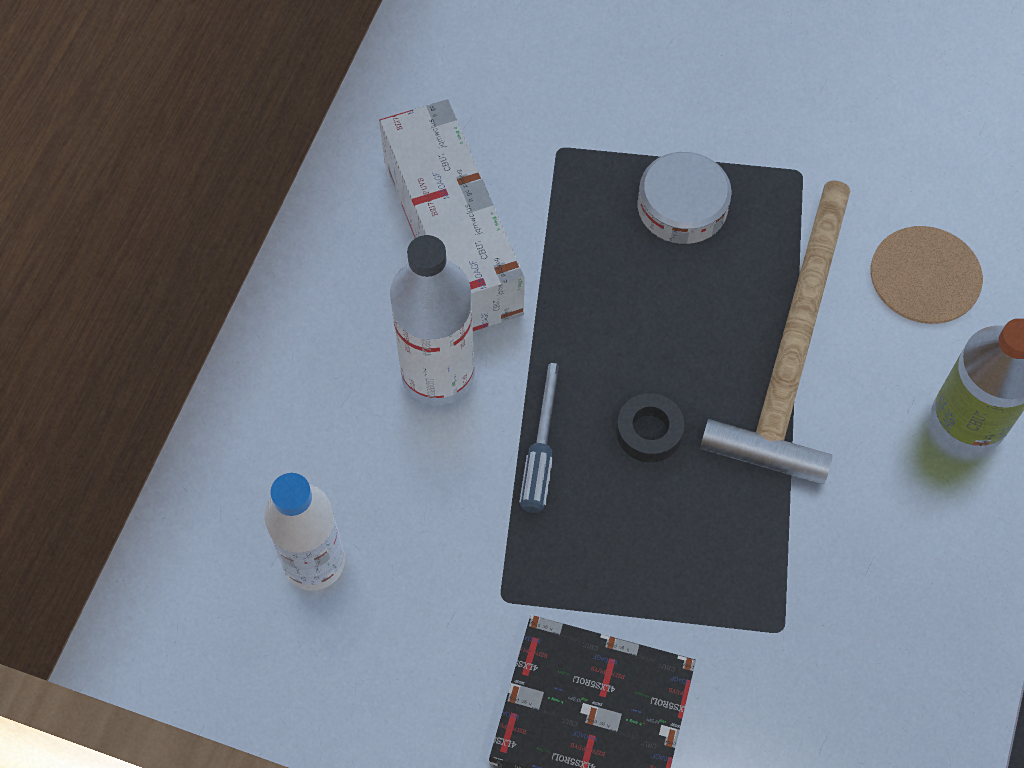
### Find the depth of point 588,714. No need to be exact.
1.2 meters

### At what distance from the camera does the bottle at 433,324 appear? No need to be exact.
1.2 meters

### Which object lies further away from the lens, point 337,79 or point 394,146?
Point 337,79

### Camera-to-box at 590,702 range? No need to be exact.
1.2 meters

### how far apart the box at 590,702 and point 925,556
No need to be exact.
0.3 meters

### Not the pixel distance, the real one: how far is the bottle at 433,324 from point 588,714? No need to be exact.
0.3 meters

